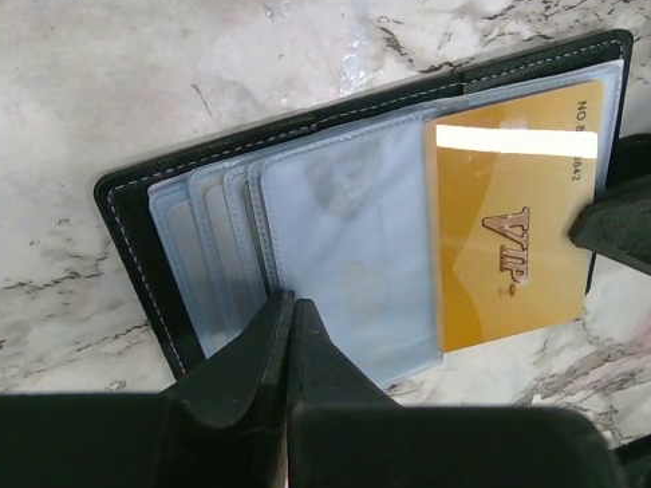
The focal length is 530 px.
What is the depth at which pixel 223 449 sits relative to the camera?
0.046 metres

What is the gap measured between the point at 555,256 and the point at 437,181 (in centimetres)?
5.5

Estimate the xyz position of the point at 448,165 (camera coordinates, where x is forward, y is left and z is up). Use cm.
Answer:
(15.1, -3.5, 2.2)

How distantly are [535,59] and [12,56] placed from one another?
0.443ft

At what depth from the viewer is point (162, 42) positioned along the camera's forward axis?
0.117 meters

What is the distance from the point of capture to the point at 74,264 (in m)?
0.135

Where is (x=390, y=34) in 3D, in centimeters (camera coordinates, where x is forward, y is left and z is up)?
(13.6, -1.7, 5.4)

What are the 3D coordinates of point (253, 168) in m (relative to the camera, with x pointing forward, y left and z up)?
(0.133, 0.018, 0.019)

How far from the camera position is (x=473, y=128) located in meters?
0.148

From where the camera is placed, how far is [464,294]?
0.580ft

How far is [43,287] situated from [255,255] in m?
0.056

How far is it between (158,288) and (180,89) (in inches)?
2.13

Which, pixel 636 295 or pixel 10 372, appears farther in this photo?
pixel 636 295

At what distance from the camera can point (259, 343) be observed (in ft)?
0.338

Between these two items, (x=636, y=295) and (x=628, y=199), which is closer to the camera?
(x=628, y=199)

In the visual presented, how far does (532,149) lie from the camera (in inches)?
6.10

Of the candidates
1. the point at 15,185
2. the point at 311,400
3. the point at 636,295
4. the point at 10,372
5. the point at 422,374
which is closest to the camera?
the point at 311,400

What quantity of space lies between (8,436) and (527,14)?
160 mm

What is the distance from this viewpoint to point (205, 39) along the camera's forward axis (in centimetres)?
12.0

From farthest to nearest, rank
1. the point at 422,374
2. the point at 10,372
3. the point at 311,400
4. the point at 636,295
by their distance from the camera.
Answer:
1. the point at 636,295
2. the point at 422,374
3. the point at 10,372
4. the point at 311,400

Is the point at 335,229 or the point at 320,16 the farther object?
the point at 335,229

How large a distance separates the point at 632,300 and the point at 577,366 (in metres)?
0.040

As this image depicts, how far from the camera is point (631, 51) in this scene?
0.168 m
